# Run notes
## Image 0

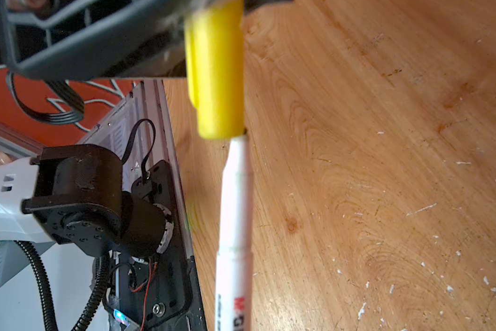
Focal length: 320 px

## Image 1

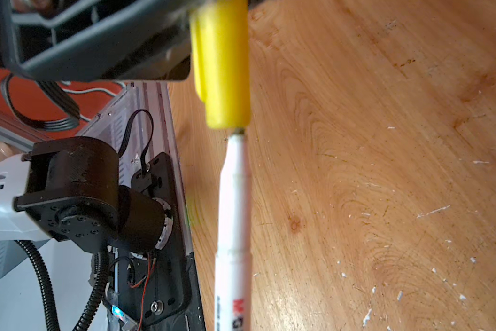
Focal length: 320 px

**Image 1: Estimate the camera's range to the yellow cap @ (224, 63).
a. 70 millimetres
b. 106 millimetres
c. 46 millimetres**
a

